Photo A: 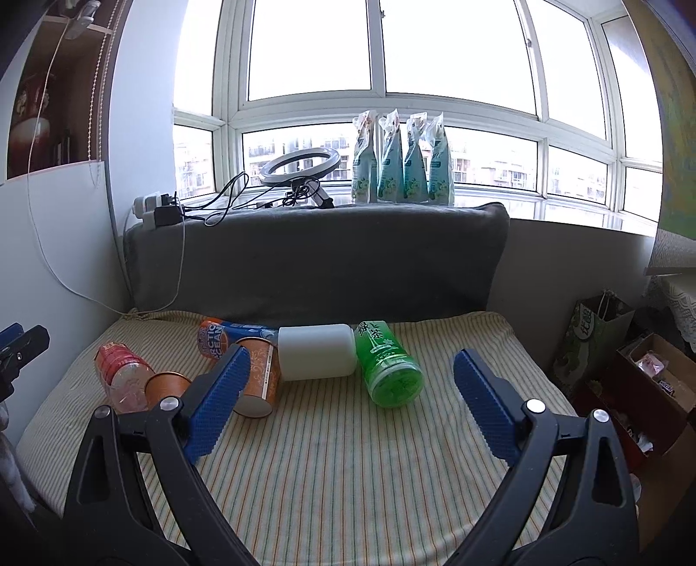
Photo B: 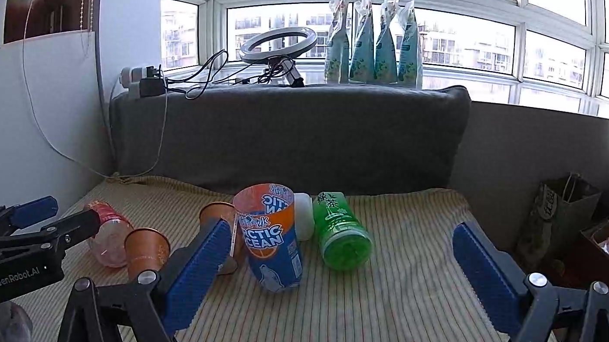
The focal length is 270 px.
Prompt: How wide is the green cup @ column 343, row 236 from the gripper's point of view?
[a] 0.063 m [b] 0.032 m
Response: [a]

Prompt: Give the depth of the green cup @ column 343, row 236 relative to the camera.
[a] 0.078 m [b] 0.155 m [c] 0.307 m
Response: [c]

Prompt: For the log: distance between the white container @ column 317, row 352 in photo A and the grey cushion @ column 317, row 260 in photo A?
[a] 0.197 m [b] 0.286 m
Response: [a]

